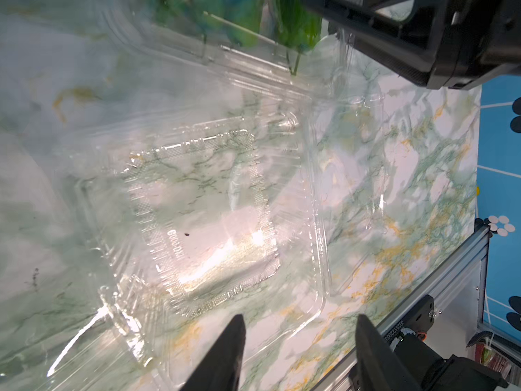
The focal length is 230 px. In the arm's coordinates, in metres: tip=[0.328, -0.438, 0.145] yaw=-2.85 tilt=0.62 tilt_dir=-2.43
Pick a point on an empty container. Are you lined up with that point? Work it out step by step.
Empty container: pixel (203, 215)
Where the gripper would land if lowered vertically: (213, 231)
Error right in the picture ≈ -0.007 m
Error up in the picture ≈ 0.015 m
Picture right, in the arm's axes = (cos(yaw), sin(yaw)) = (cos(-2.85), sin(-2.85)) = (-0.958, -0.287)
Picture up, in the arm's axes = (-sin(yaw), cos(yaw)) = (0.287, -0.958)
Move = error right × picture right + error up × picture up = -0.007 × (-0.958, -0.287) + 0.015 × (0.287, -0.958) = (0.011, -0.012) m
Target = tip + move = (0.328, -0.438) + (0.011, -0.012) = (0.339, -0.450) m
Distance to move = √(0.011² + (-0.012)²) = 0.016 m
Lined up (within 0.02 m)? 0.016 < 0.02, so yes
